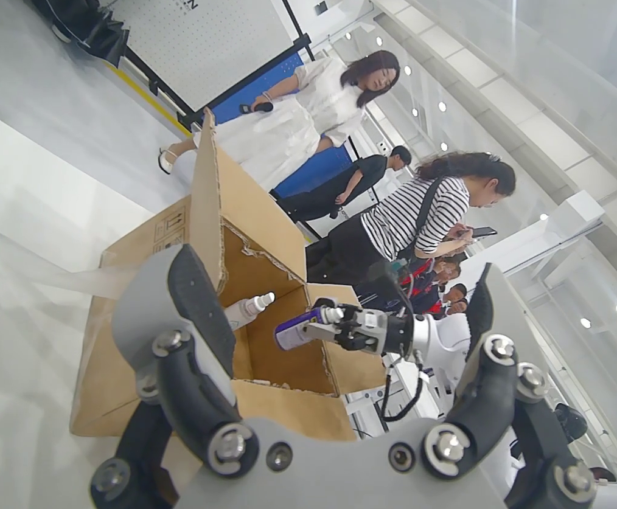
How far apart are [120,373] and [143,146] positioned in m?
1.920

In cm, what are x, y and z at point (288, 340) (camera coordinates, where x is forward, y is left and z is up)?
(46.2, 3.1, -13.5)

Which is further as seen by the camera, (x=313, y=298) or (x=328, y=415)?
(x=313, y=298)

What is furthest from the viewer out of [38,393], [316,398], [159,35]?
[159,35]

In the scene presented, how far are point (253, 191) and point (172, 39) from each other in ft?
7.001

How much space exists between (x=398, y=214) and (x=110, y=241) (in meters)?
1.086

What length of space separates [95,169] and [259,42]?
1524mm

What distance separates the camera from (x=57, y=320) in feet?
1.101

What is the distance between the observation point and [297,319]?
467 millimetres

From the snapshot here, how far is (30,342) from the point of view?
30.3 cm

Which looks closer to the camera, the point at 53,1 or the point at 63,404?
the point at 63,404

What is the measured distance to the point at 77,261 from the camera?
0.392 meters

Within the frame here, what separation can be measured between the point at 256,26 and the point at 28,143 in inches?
86.93

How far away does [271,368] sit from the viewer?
22.13 inches

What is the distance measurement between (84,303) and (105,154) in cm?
147.6

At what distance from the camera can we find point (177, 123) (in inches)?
93.63

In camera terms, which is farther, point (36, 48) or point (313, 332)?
point (36, 48)

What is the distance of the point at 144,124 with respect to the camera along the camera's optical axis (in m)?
1.953

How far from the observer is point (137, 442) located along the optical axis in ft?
0.249

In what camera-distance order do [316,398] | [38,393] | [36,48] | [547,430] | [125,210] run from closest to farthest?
1. [547,430]
2. [38,393]
3. [316,398]
4. [125,210]
5. [36,48]

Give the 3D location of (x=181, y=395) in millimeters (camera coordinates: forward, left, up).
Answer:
(71, 30, -34)

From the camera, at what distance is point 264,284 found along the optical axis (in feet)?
1.869

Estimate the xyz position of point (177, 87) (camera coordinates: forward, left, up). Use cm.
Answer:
(223.9, 99.3, 125.9)
